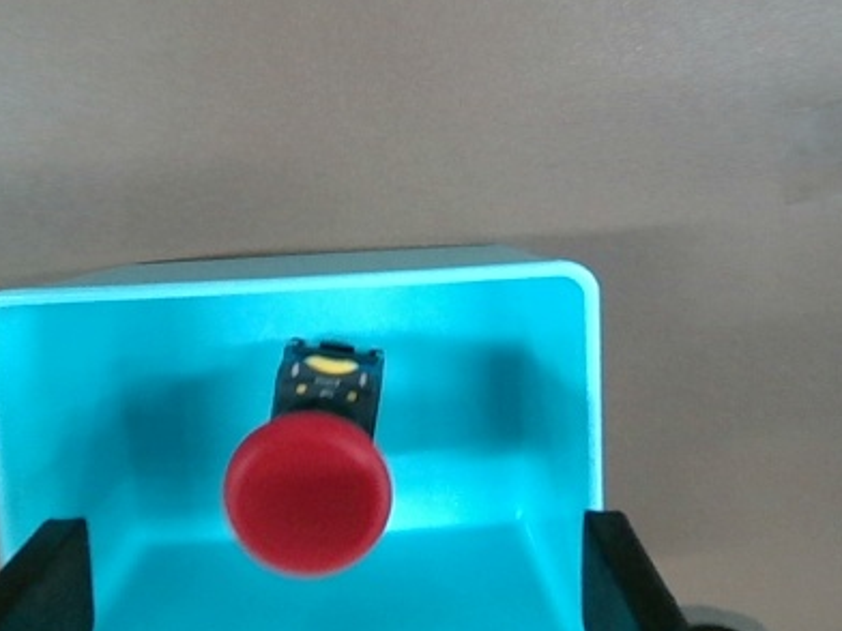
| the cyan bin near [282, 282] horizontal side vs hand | Left. |
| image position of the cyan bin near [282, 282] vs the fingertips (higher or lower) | Higher. |
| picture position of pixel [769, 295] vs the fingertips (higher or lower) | Higher. |
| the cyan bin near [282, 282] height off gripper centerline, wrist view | Up by 1.8 inches. |
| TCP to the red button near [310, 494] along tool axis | 0.7 inches. |
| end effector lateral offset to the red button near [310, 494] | Left by 0.3 inches. |
